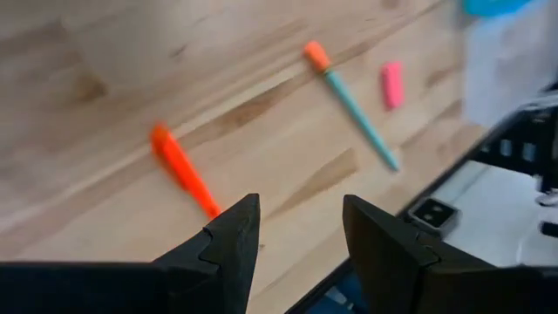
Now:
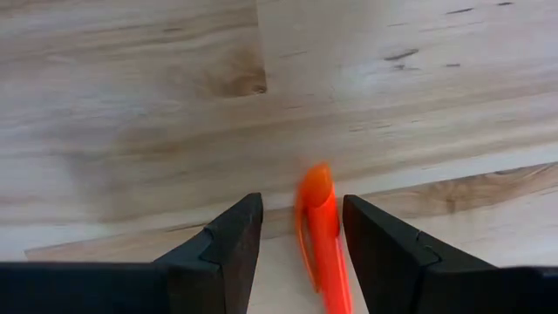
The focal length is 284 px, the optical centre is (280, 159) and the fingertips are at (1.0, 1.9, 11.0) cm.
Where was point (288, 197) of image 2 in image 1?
[146, 147]
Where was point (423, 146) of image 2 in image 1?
[211, 96]
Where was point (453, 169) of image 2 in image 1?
[232, 103]
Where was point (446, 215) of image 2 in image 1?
[239, 127]
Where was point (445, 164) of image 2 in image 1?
[227, 101]
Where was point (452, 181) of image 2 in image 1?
[234, 110]
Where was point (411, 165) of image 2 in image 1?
[208, 108]
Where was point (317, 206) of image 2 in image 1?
[166, 147]
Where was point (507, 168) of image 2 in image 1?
[259, 94]
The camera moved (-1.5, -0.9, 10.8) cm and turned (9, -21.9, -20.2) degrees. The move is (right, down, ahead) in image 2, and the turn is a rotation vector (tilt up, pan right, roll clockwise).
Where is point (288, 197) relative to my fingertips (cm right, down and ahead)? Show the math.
Same point in image 1: (146, 147)
Lens distortion: small
Corrected for the turn = (146, 147) rotated by (-9, 21.9, 20.2) degrees = (265, 167)
Parallax in y = 167 - 197 = -30 px
Pixels from centre = 167 - 159 = 8 px
Depth = (focal length · move down - pixels from centre · move ahead) / parallax = (284 · (-0.9) - 8 · 10.8) / (-30) = (-255.6 - 86.4) / (-30) = -342 / (-30) = 11.4 cm
Right of the camera = (x - centre x) · depth / focal length = (288 - 280) · 11.4 / 284 = 0.3 cm
Down from the camera = (y - centre y) · depth / focal length = (197 - 159) · 11.4 / 284 = 1.5 cm
Offset = (right, down, depth) - fingertips = (0.3, 1.5, 11.4) - (1.0, 1.9, 11.0) = (-0.7, -0.4, 0.4) cm
Between the fingers? maybe
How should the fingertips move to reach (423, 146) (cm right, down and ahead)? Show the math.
Same point in image 1: (211, 96)
Lens distortion: small
Corrected for the turn = (211, 96) rotated by (-9, 21.9, 20.2) degrees = (337, 141)
Parallax in x = 337 - 423 = -86 px
Pixels from centre = 337 - 280 = 57 px
Depth = (focal length · move right - pixels from centre · move ahead) / parallax = (284 · (-1.5) - 57 · 10.8) / (-86) = (-426 - 615.6) / (-86) = -1041.6 / (-86) = 12.1 cm
Right of the camera = (x - centre x) · depth / focal length = (423 - 280) · 12.1 / 284 = 6.1 cm
Down from the camera = (y - centre y) · depth / focal length = (146 - 159) · 12.1 / 284 = -0.6 cm
Offset = (right, down, depth) - fingertips = (6.1, -0.6, 12.1) - (1.0, 1.9, 11.0) = (5.1, -2.5, 1.1) cm
Between the fingers? no
